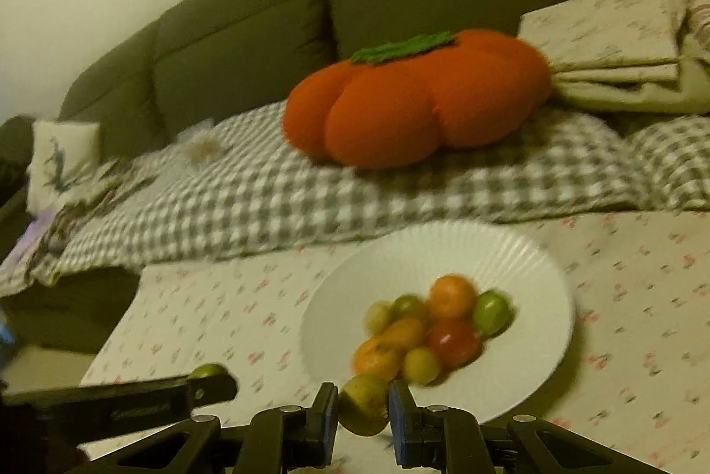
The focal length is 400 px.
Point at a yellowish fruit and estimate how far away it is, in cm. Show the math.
Location: (364, 404)
Edge pixels: (362, 436), (364, 375)
Span in pixels = √((364 - 362)² + (436 - 375)²) = 61 px
Physical span ≈ 2.2 cm
Depth = focal length · physical span / span in pixels = 400 · 2.2 / 61 = 14.4 cm
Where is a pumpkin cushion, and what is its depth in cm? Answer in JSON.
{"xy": [418, 97], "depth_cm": 37.7}
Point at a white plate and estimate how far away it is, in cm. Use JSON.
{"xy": [514, 268], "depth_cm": 31.7}
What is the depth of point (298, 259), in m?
0.465
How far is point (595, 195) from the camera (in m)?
0.351
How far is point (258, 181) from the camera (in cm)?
51.1
